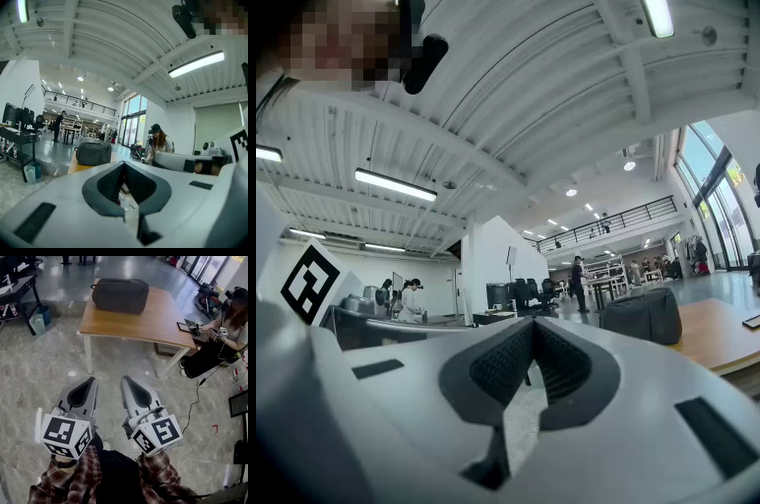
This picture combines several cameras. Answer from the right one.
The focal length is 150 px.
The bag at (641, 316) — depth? 56.3cm
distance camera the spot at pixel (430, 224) 387.8cm
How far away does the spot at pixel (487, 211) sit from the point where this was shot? 309.6cm
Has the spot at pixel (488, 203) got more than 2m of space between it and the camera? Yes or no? yes
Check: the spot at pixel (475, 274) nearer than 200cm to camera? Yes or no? no
